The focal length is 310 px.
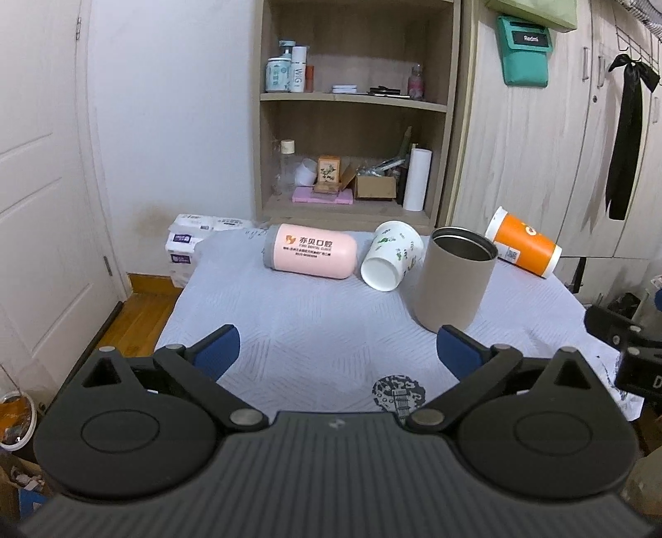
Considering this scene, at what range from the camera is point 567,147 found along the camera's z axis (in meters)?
0.628

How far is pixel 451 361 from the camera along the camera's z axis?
0.405 ft

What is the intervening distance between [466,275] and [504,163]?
0.551 m

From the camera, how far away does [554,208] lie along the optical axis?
72.2cm

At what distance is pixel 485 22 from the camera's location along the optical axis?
0.495 m

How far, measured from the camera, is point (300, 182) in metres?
0.952

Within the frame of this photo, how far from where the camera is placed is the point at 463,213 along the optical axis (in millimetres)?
744

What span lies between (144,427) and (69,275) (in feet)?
4.573

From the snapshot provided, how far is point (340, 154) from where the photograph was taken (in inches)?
39.72

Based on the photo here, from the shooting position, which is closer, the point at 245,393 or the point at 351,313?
the point at 245,393

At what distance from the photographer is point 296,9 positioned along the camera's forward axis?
72.5 centimetres

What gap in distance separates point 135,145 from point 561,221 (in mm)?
1595

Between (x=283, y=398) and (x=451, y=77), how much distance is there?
2.486ft

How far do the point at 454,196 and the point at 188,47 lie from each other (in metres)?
1.062

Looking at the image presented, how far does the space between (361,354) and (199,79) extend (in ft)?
3.678

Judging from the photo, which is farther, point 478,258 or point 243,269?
point 243,269

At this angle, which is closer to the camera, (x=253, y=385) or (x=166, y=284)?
(x=253, y=385)

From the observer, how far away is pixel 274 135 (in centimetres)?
87.3

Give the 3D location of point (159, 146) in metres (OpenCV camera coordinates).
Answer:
(-0.716, -0.442, 1.057)

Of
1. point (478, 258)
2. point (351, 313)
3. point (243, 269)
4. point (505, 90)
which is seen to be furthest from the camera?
point (505, 90)

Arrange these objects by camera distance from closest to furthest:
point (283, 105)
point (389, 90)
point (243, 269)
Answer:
point (243, 269)
point (389, 90)
point (283, 105)

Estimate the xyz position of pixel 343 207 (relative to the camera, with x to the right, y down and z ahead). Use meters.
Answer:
(0.024, -0.132, 0.863)

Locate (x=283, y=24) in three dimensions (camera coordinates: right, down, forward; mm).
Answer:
(-163, -725, 763)
